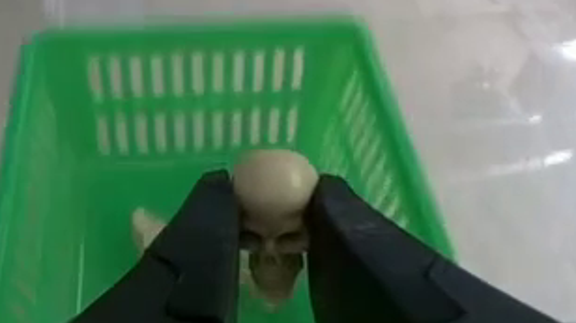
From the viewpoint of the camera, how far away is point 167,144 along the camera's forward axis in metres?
0.222

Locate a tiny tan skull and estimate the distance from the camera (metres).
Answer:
(275, 191), 0.097 metres

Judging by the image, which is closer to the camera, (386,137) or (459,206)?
(386,137)

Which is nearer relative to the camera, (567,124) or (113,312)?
(113,312)

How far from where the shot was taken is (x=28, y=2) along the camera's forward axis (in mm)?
282

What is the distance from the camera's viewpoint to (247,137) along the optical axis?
8.95 inches

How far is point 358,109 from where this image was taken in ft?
0.655

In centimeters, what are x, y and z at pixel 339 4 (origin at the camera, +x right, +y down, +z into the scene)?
(2.5, -7.9, 30.5)

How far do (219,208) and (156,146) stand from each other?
5.35 inches

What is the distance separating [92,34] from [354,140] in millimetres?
92

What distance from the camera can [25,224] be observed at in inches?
6.17

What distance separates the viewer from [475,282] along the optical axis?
7.3 cm

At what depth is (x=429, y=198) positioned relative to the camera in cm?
16.4

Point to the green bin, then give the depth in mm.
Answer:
[70, 176], 203 mm

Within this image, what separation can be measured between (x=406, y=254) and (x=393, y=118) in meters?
0.105

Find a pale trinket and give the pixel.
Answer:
(144, 224)

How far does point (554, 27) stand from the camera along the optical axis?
310 millimetres

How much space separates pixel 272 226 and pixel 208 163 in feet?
0.432

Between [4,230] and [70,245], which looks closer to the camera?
[4,230]

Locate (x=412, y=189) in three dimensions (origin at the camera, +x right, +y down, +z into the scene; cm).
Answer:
(3.3, 0.7, 16.7)
